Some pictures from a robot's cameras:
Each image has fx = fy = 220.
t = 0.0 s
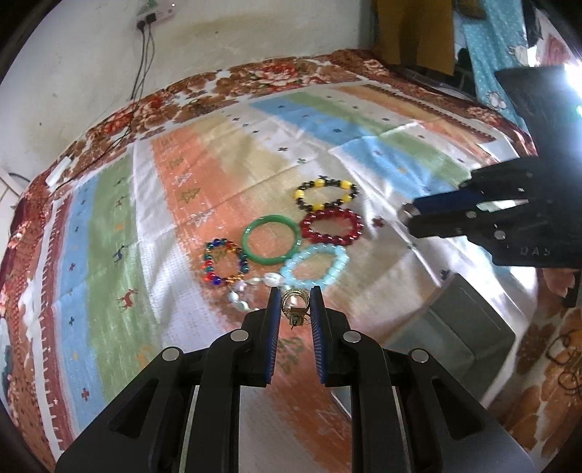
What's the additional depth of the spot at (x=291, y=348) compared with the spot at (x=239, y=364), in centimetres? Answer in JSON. {"answer_cm": 12}
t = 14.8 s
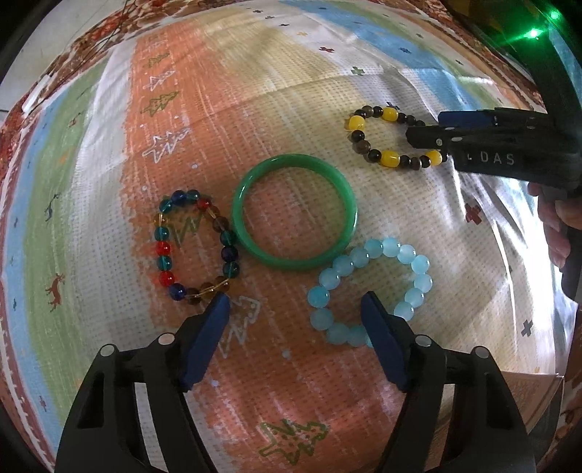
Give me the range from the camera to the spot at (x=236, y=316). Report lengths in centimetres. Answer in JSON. {"answer_cm": 11}
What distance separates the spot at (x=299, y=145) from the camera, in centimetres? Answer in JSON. {"answer_cm": 14}
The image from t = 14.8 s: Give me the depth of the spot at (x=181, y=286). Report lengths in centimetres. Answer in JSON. {"answer_cm": 11}
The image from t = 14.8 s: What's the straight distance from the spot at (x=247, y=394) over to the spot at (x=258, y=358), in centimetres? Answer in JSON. {"answer_cm": 2}
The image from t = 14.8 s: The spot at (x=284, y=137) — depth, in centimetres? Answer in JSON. {"answer_cm": 14}
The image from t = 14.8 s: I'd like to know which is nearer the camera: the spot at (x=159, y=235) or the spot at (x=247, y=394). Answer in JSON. {"answer": "spot at (x=247, y=394)"}
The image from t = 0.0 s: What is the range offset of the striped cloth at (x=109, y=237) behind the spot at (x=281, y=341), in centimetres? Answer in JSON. {"answer_cm": 9}
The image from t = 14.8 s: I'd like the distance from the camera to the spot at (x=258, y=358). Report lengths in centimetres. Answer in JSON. {"answer_cm": 10}
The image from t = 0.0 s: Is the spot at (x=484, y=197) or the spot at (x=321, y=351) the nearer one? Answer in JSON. {"answer": "spot at (x=321, y=351)"}
